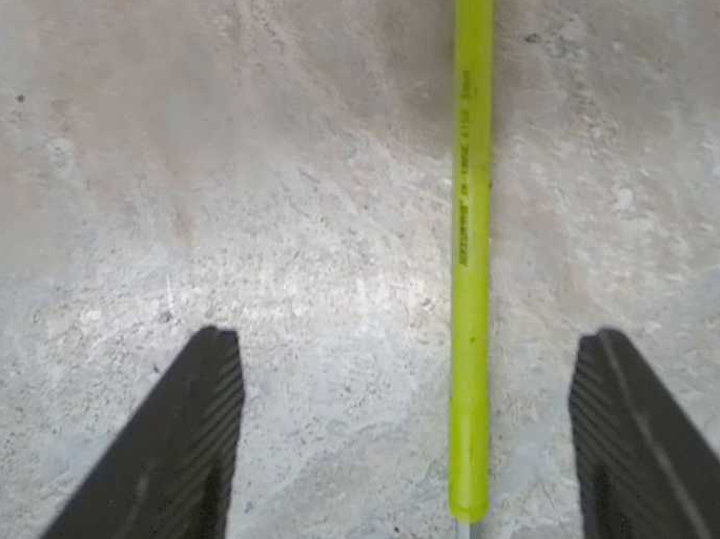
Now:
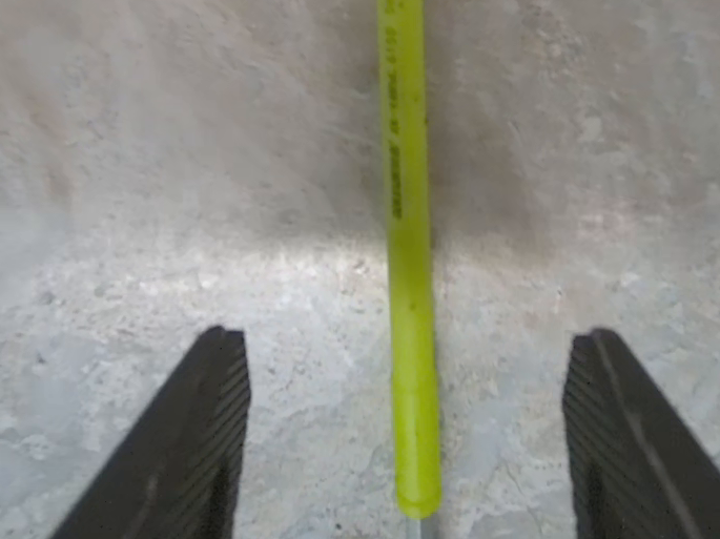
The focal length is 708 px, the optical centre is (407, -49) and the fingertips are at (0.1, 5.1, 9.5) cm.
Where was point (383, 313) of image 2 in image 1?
[444, 345]
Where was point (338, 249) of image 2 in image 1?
[409, 288]
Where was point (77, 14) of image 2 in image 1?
[209, 83]
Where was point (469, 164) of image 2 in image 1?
[522, 223]
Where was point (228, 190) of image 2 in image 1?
[321, 234]
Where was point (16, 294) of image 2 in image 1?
[140, 312]
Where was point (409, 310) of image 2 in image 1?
[467, 343]
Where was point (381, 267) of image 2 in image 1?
[444, 305]
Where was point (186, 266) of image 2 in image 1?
[282, 296]
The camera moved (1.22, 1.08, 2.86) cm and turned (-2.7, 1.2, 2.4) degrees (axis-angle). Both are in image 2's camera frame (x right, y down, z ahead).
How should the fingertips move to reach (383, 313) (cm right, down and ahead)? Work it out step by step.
In image 1: (444, 345)
Lens distortion: small
With the camera's turn undone = (444, 345) rotated by (2.7, -1.2, -2.4) degrees = (444, 300)
Parallax in x = 444 - 383 = 61 px
Pixels from centre = 444 - 407 = 37 px
Depth = (focal length · move right - pixels from centre · move ahead) / parallax = (708 · 1.22 - 37 · 2.86) / 61 = (863.76 - 105.82) / 61 = 757.94 / 61 = 12.4 cm
Right of the camera ≈ -0.4 cm
Down from the camera ≈ 5.9 cm
Offset = (right, down, depth) - fingertips = (-0.4, 5.9, 12.4) - (0.1, 5.1, 9.5) = (-0.5, 0.8, 2.9) cm
Between the fingers? no
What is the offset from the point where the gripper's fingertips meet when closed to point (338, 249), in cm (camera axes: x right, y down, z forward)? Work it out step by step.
In image 1: (409, 288)
Lens distortion: small
With the camera's turn undone = (409, 288) rotated by (2.7, -1.2, -2.4) degrees = (407, 248)
Parallax in x = 407 - 338 = 69 px
Pixels from centre = 407 - 407 = 0 px
Depth = (focal length · move right - pixels from centre · move ahead) / parallax = (708 · 1.22 - 0 · 2.86) / 69 = (863.76 - 0) / 69 = 863.76 / 69 = 12.5 cm
Right of the camera ≈ -1.2 cm
Down from the camera ≈ 4.9 cm
Offset = (right, down, depth) - fingertips = (-1.2, 4.9, 12.5) - (0.1, 5.1, 9.5) = (-1.3, -0.2, 3.0) cm
Between the fingers? no
